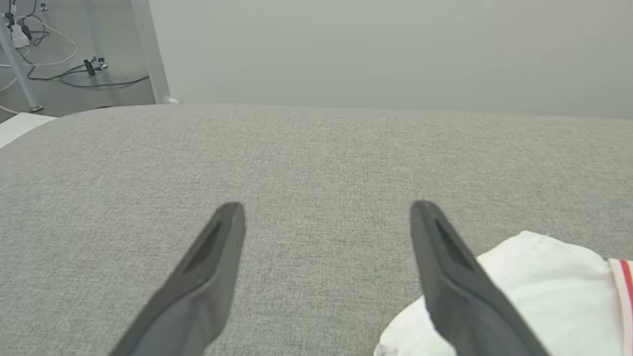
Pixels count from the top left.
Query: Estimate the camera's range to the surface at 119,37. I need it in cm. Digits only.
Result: 174.1
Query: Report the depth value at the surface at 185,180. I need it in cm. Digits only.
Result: 29.7
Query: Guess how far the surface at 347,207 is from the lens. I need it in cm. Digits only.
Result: 26.7
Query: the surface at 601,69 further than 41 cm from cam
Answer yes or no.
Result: Yes.
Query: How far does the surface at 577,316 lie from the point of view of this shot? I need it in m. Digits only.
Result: 0.192
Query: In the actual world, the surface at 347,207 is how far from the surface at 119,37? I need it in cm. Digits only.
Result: 180.8
